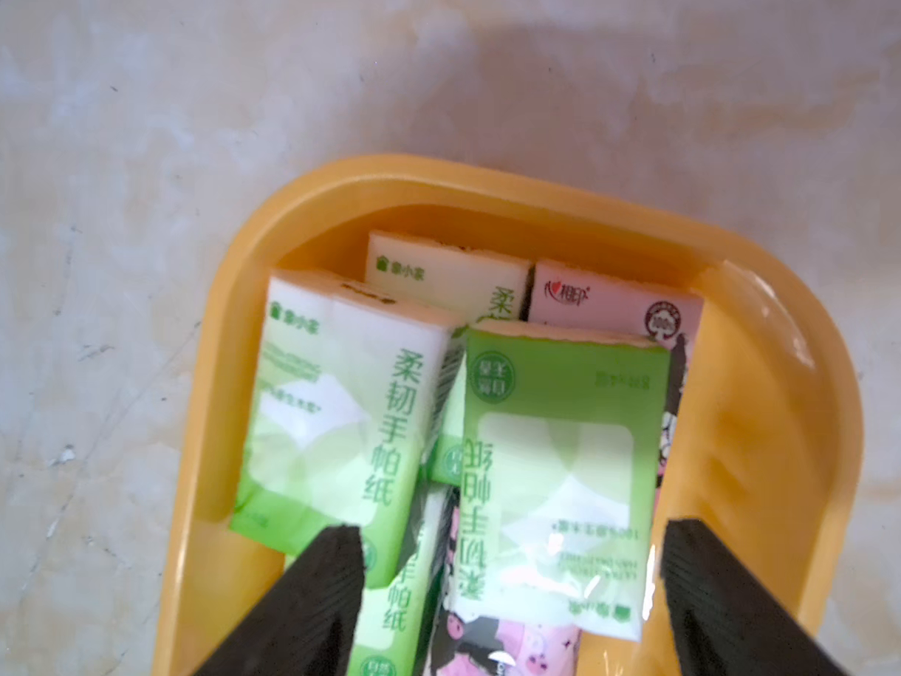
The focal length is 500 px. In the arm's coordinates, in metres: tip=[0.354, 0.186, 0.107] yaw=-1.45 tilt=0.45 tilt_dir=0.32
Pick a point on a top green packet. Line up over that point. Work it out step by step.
Top green packet: pixel (559, 457)
Going straight down, the gripper lands at: (516, 488)
Offset right in the image ≈ 0.011 m
Offset up in the image ≈ 0.009 m
Image right, in the arm's axes = (cos(yaw), sin(yaw)) = (cos(-1.45), sin(-1.45)) = (0.121, -0.993)
Image up, in the arm's axes = (-sin(yaw), cos(yaw)) = (0.993, 0.121)
Move = offset right × image right + offset up × image up = 0.011 × (0.121, -0.993) + 0.009 × (0.993, 0.121) = (0.010, -0.010) m
New position = tip + move = (0.354, 0.186) + (0.010, -0.010) = (0.364, 0.176) m
Length of the move = √(0.010² + (-0.010)²) = 0.014 m
Already lined up (within 0.02 m)? 0.014 < 0.02, so yes
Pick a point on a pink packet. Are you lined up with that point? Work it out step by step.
Pink packet: pixel (606, 297)
Going straight down, the gripper lands at: (516, 488)
Offset right in the image ≈ 0.026 m
Offset up in the image ≈ 0.045 m
Image right, in the arm's axes = (cos(yaw), sin(yaw)) = (cos(-1.45), sin(-1.45)) = (0.121, -0.993)
Image up, in the arm's axes = (-sin(yaw), cos(yaw)) = (0.993, 0.121)
Move = offset right × image right + offset up × image up = 0.026 × (0.121, -0.993) + 0.045 × (0.993, 0.121) = (0.048, -0.020) m
New position = tip + move = (0.354, 0.186) + (0.048, -0.020) = (0.402, 0.166) m
Length of the move = √(0.048² + (-0.020)²) = 0.052 m
Lined up (within 0.02 m)? 0.052 ≥ 0.02, so no
